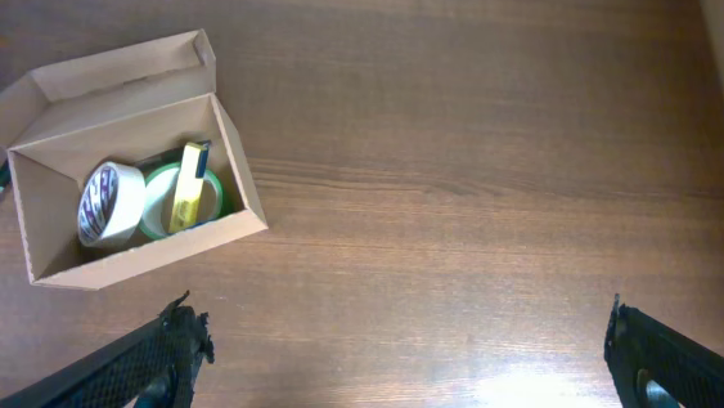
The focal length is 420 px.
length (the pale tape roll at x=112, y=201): 83 mm
